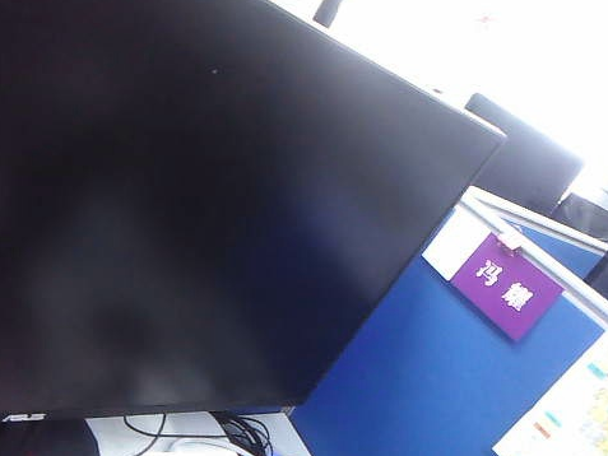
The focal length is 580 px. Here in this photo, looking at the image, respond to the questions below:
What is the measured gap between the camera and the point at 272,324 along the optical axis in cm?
52.0

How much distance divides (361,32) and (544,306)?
251.9 centimetres

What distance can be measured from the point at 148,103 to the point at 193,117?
3.0 cm

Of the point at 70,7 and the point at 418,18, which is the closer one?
the point at 70,7

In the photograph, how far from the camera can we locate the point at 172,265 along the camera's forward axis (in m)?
0.412

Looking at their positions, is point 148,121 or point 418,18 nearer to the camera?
point 148,121

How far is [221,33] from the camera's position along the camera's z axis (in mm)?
324

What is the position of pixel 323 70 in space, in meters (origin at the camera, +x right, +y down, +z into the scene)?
(0.012, -0.101, 0.375)

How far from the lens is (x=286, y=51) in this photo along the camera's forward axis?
35.3 cm

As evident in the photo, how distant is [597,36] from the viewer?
2146 millimetres

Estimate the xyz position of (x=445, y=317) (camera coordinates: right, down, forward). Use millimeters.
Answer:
(189, 120, 774)

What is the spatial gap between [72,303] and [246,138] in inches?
6.41

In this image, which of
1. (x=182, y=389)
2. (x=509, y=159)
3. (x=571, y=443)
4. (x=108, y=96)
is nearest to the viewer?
(x=108, y=96)

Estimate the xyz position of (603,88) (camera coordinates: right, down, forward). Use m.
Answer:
(1.042, -0.485, 2.076)

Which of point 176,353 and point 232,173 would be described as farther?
point 176,353

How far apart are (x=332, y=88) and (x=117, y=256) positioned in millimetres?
181

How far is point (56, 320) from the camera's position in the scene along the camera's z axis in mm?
390

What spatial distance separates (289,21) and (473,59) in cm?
235.2

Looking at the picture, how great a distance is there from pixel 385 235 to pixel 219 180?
0.193 m

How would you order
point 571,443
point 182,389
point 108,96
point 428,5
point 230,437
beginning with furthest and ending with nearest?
point 428,5, point 230,437, point 571,443, point 182,389, point 108,96

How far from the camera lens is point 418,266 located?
32.29 inches

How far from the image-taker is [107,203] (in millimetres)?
352

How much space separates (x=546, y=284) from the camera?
0.691m
